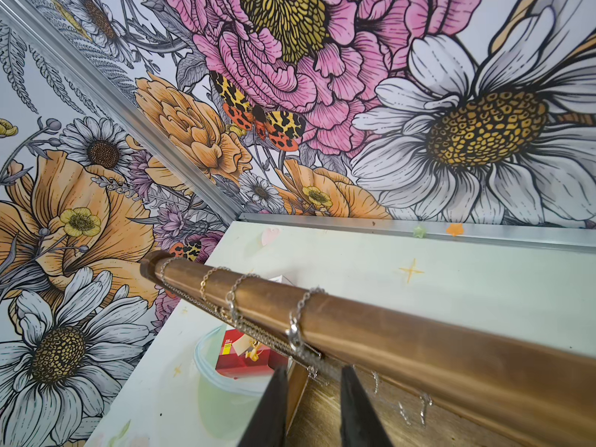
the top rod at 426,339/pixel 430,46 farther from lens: pixel 430,46
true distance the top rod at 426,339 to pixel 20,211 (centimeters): 69.6
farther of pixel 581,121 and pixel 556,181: pixel 556,181
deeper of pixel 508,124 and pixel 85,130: pixel 85,130
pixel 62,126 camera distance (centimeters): 52.9
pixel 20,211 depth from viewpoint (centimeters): 49.4
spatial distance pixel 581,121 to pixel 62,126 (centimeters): 78.0
